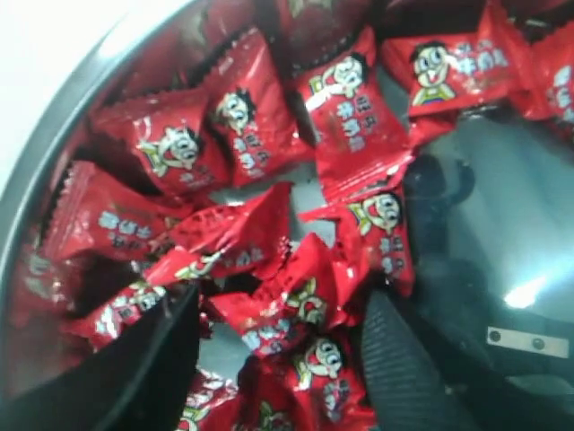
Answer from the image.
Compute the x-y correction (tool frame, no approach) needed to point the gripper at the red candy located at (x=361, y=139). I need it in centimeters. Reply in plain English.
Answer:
The sideways and vertical offset from the gripper's axis to the red candy located at (x=361, y=139) is 2.1 centimetres to the right and 4.5 centimetres up.
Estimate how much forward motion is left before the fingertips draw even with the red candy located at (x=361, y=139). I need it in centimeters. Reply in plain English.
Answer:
Measured along the approach axis, the fingertips are short of the red candy located at (x=361, y=139) by 1.3 centimetres.
